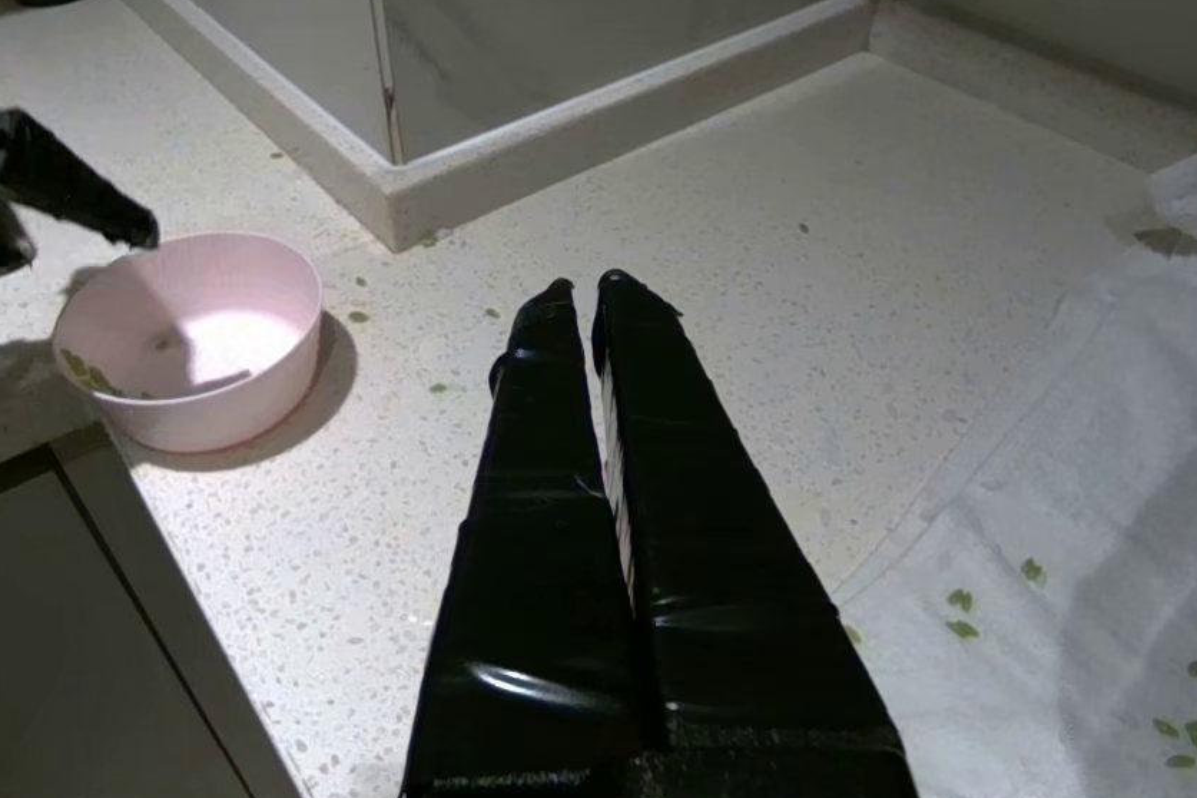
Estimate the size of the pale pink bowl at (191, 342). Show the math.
Physical span ~ 12.1 cm
Endpoints: (52, 342), (318, 342)
Apparent span = 318 - 52 = 266 px
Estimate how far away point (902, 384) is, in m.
0.439
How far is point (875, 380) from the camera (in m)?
0.442
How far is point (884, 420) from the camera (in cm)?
42.2
